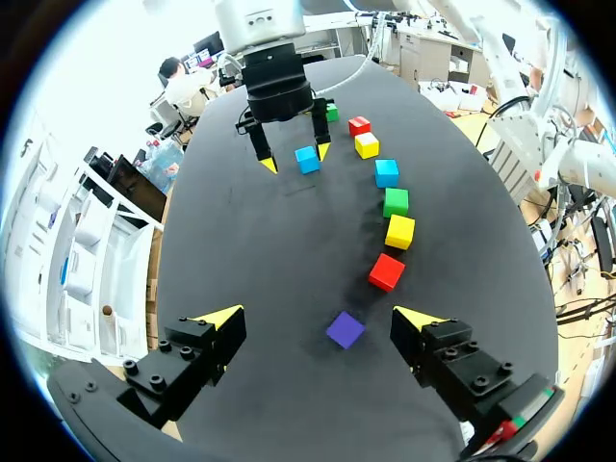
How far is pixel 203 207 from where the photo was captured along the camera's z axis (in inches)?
13.73

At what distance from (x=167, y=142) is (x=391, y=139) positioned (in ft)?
6.95

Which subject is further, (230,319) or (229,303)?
(229,303)

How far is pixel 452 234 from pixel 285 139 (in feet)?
1.16

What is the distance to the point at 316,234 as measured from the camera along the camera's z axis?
0.910 ft

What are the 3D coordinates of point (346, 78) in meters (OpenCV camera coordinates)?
(0.090, -0.481, 0.479)

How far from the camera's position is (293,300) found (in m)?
0.24

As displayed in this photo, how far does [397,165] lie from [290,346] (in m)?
0.31

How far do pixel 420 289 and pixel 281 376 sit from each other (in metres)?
0.20

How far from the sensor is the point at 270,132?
1.338 ft

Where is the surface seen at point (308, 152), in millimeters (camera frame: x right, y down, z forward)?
(-14, -134, 309)

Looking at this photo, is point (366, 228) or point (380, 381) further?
point (366, 228)

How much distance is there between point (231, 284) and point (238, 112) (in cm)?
52.1

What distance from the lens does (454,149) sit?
295mm

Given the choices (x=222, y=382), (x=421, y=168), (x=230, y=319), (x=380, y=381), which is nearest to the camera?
(x=230, y=319)

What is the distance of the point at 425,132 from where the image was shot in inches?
12.82

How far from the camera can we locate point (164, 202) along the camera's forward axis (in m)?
1.52

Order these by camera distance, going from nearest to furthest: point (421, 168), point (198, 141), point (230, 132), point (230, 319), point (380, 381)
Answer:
point (230, 319)
point (380, 381)
point (421, 168)
point (230, 132)
point (198, 141)

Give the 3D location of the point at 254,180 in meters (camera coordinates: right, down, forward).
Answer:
(-0.114, -0.100, 0.347)

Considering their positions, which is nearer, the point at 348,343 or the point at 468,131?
the point at 348,343

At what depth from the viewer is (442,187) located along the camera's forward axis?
0.27 metres

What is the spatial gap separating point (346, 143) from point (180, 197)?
377 mm

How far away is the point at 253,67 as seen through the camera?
0.489 feet
